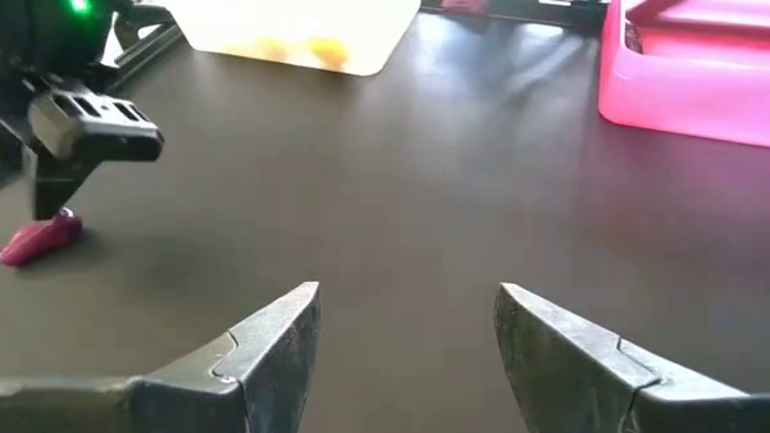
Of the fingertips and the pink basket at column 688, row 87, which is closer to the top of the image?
The pink basket at column 688, row 87.
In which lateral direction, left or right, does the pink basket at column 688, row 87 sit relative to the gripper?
Right.
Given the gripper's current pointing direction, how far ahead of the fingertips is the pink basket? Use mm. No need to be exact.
About 236 millimetres.
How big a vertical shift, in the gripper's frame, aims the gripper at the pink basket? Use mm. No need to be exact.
54 millimetres up.
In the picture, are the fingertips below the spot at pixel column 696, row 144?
Yes.
